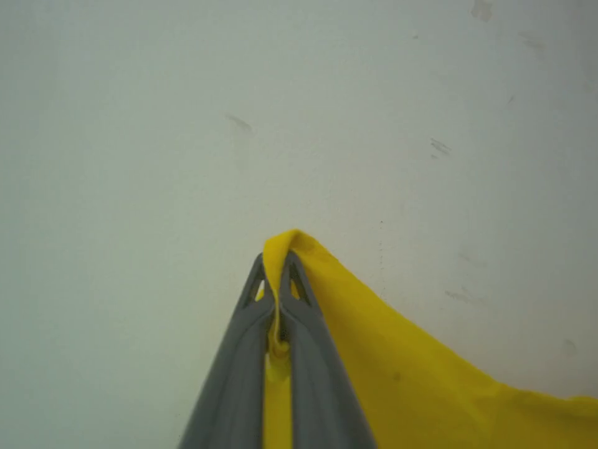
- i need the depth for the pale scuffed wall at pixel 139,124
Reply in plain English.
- Looks like 20.5 centimetres.
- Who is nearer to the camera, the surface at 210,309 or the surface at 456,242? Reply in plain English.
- The surface at 210,309 is closest.
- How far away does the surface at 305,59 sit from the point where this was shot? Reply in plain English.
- Roughly 19.9 centimetres from the viewpoint.
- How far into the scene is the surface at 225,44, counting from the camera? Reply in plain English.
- The depth is 21.9 centimetres.
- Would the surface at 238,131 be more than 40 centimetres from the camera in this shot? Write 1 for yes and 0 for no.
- 0
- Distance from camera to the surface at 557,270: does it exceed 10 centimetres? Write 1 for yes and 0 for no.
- 1
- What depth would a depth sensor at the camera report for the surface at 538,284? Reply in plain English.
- Roughly 20.6 centimetres.
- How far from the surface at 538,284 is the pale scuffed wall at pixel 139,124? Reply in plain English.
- 28.9 centimetres or so.
